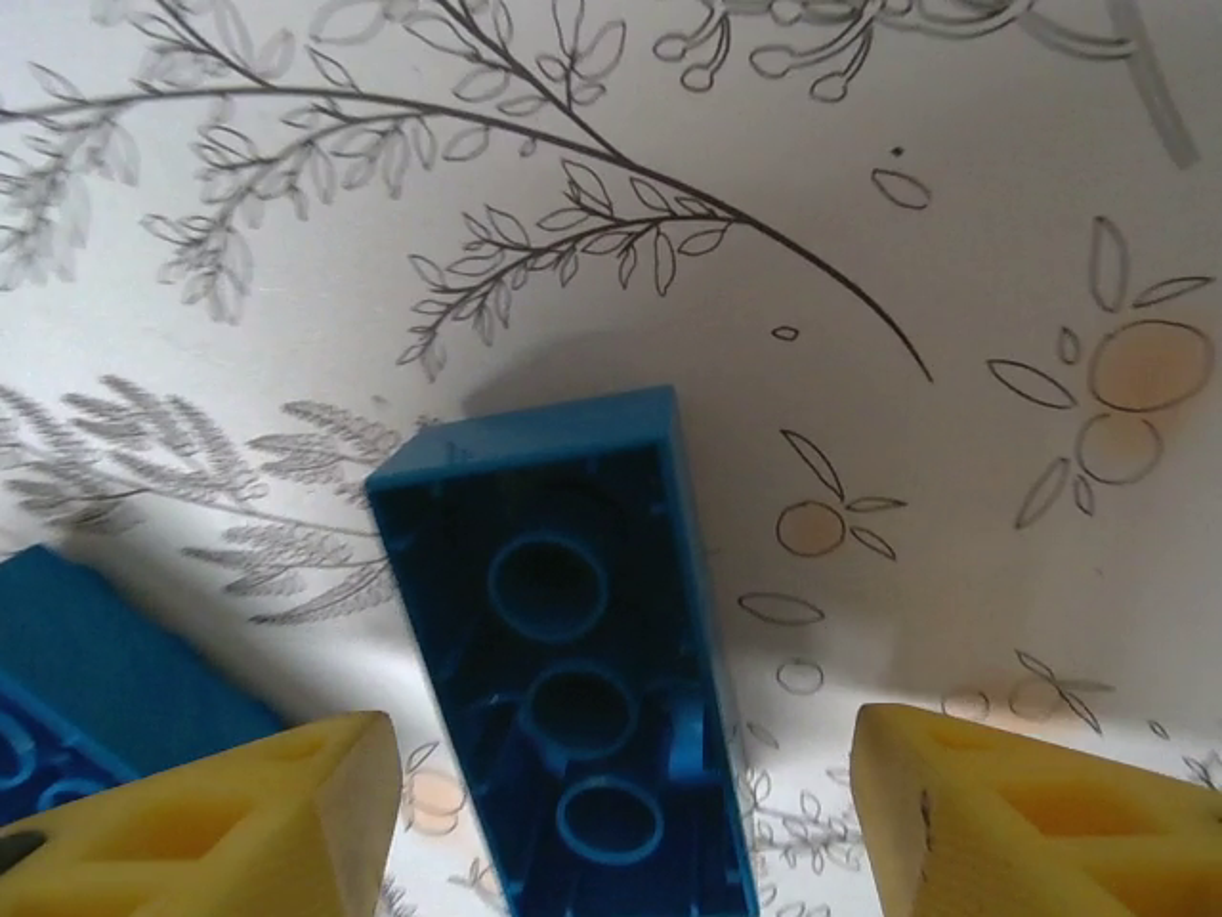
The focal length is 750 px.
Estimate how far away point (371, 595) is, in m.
0.107
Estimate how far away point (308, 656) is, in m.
0.112
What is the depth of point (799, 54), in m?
0.078
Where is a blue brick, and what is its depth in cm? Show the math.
Pixel: (564, 660)
Opposite edges: (436, 696), (711, 651)
Size in pixels = √((711 - 436)² + (696 - 651)²) = 279 px
Physical size ≈ 3.1 cm
Depth = focal length × physical size / size in pixels = 750 × 3.1 / 279 = 8.3 cm
